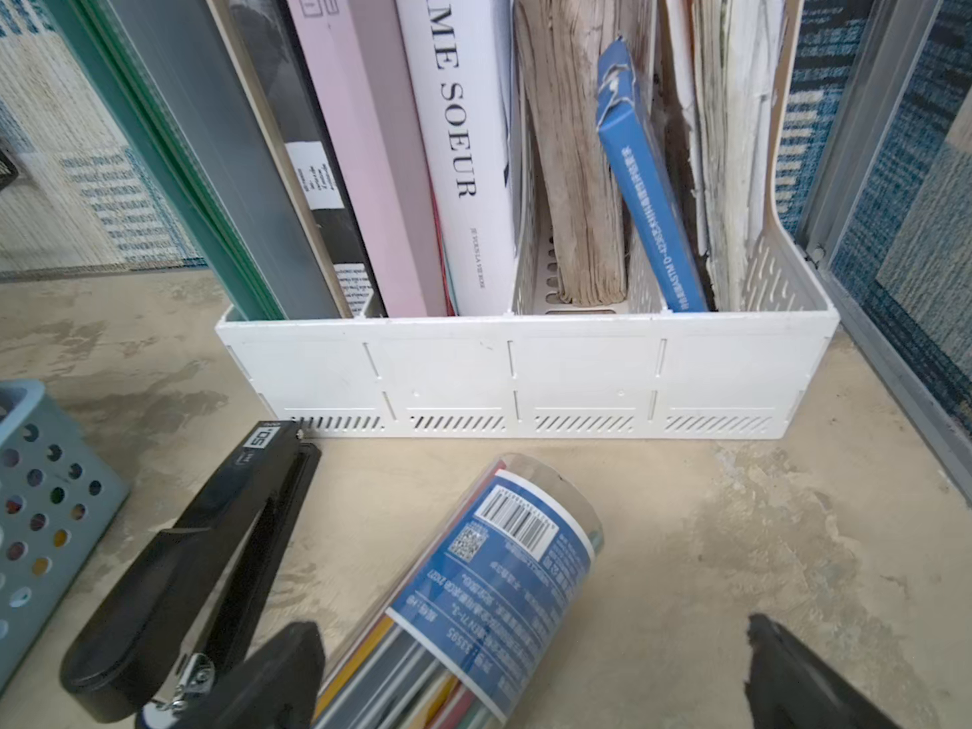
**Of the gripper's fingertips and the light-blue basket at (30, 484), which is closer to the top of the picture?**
The light-blue basket at (30, 484).

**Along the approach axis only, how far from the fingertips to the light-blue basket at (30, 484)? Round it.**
About 12 centimeters.

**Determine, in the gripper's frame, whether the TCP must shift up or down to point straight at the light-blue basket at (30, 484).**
Down.

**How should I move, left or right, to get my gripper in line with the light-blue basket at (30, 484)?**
Left.

